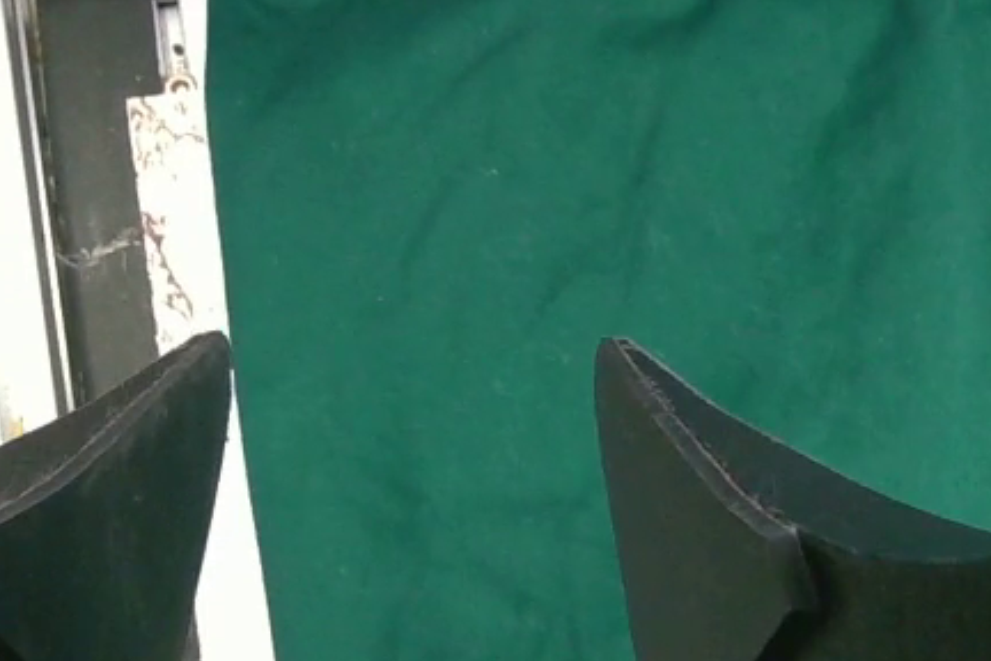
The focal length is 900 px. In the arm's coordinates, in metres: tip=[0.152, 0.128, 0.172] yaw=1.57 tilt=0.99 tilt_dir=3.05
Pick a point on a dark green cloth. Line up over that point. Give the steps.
Dark green cloth: at (829, 141)
Where the gripper would land: (369, 351)
Gap right in the image ≈ 0.170 m
Gap up in the image ≈ 0.077 m
Image right, in the arm's axes = (cos(yaw), sin(yaw)) = (cos(1.57), sin(1.57)) = (0.001, 1.000)
Image up, in the arm's axes = (-sin(yaw), cos(yaw)) = (-1.000, 0.001)
Move = gap right × image right + gap up × image up = 0.170 × (0.001, 1.000) + 0.077 × (-1.000, 0.001) = (-0.077, 0.170) m
Goal = tip + move = (0.152, 0.128) + (-0.077, 0.170) = (0.075, 0.298) m
Length of the move = √((-0.077)² + 0.170²) = 0.187 m
Lined up to begin with (within 0.02 m)? 0.187 ≥ 0.02, so no
